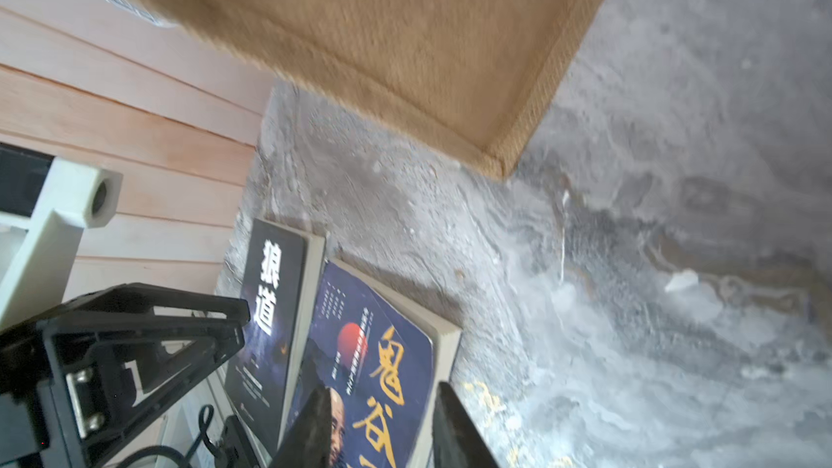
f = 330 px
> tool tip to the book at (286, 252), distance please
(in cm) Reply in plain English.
The straight-line distance between the gripper tips and the book at (286, 252) is 29.0 cm.
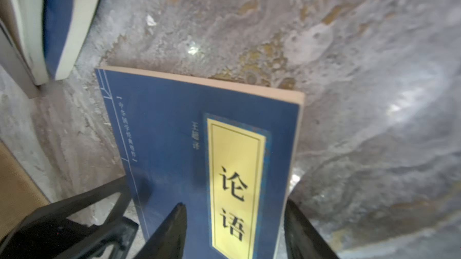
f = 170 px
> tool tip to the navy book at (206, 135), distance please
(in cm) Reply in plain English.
The straight-line distance between the gripper tips and the navy book at (206, 135) is 4.4 cm.
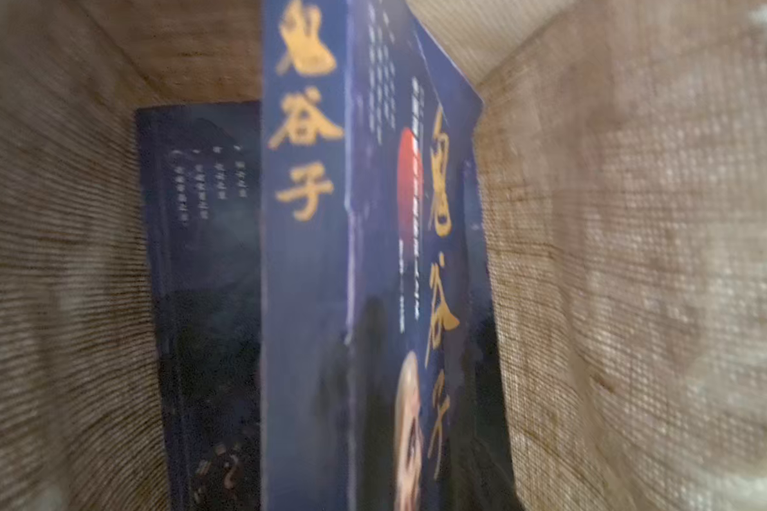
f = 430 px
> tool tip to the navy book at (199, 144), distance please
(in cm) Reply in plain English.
The straight-line distance between the gripper tips and the navy book at (199, 144) is 12.8 cm.
